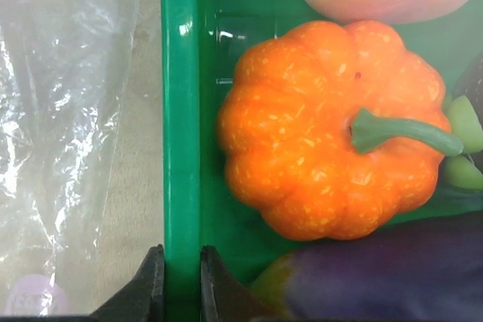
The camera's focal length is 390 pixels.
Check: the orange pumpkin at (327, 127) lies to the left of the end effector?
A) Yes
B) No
B)
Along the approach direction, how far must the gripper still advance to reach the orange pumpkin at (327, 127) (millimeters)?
21 millimeters
